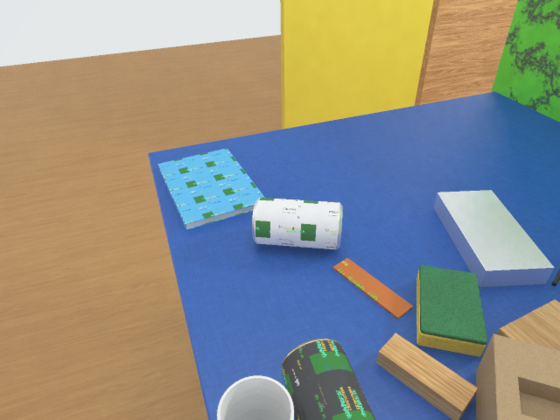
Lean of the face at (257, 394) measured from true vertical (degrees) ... 0
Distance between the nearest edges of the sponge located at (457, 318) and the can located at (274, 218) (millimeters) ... 106
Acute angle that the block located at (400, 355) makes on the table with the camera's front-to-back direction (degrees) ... 44
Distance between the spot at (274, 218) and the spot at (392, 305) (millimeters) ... 188
